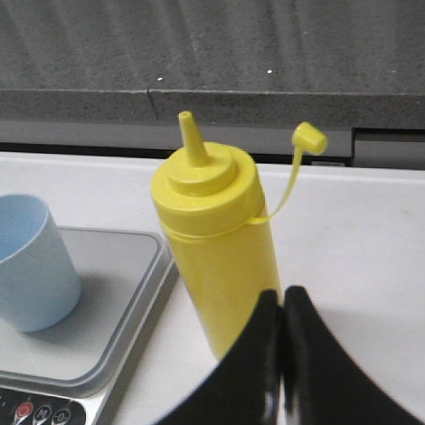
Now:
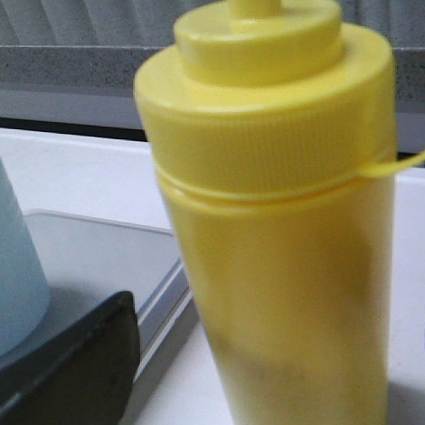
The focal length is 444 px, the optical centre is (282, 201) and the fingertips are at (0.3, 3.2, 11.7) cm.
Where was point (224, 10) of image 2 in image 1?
[185, 159]
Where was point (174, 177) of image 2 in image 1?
[170, 228]
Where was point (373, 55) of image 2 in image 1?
[248, 175]
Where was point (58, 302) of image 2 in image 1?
[86, 286]
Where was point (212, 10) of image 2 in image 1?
[179, 157]
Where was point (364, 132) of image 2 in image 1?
[247, 206]
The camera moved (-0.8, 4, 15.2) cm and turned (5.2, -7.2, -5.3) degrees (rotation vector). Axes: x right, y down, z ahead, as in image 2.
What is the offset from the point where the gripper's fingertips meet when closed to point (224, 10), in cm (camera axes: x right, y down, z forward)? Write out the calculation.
Match in image 1: (185, 159)
Lens distortion: small
Without the rotation = (185, 159) rotated by (-5.2, 7.2, 5.3) degrees = (245, 194)
Disparity in y = 194 - 10 = 184 px
Pixels from centre = 194 - 201 = -7 px
Depth = (focal length · move down - pixels from centre · move ahead) / disparity = (444 · 4 - (-7) · 15.2) / 184 = (1776 - (-106.4)) / 184 = 1882.4 / 184 = 10.2 cm
Right of the camera = (x - centre x) · depth / focal length = (224 - 282) · 10.2 / 444 = -1.3 cm
Down from the camera = (y - centre y) · depth / focal length = (10 - 201) · 10.2 / 444 = -4.4 cm
From the fingertips = (right, down, depth) - fingertips = (-1.3, -4.4, 10.2) - (0.3, 3.2, 11.7) = (-1.6, -7.6, -1.5) cm
If I closed now, would that point be between the fingertips? no
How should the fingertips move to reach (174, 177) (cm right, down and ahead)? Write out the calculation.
Match in image 1: (170, 228)
Lens distortion: small
Without the rotation = (170, 228) rotated by (-5.2, 7.2, 5.3) degrees = (223, 260)
Disparity in y = 260 - 177 = 83 px
Pixels from centre = 260 - 201 = 59 px
Depth = (focal length · move down - pixels from centre · move ahead) / disparity = (444 · 4 - 59 · 15.2) / 83 = (1776 - 896.8) / 83 = 879.2 / 83 = 10.6 cm
Right of the camera = (x - centre x) · depth / focal length = (174 - 282) · 10.6 / 444 = -2.6 cm
Down from the camera = (y - centre y) · depth / focal length = (177 - 201) · 10.6 / 444 = -0.6 cm
From the fingertips = (right, down, depth) - fingertips = (-2.6, -0.6, 10.6) - (0.3, 3.2, 11.7) = (-2.9, -3.8, -1.1) cm
If I closed now, would that point be between the fingertips? no
